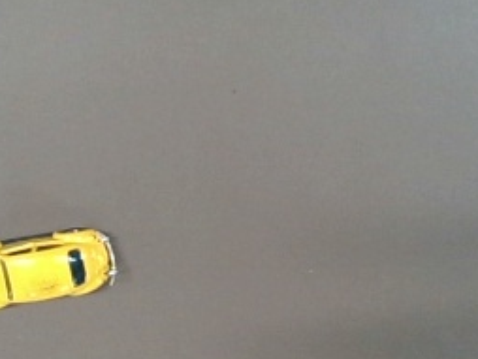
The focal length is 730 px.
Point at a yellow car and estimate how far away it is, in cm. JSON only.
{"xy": [72, 262], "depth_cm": 50.0}
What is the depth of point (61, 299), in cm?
53.9
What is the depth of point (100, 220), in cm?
52.7
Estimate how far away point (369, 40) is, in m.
0.498
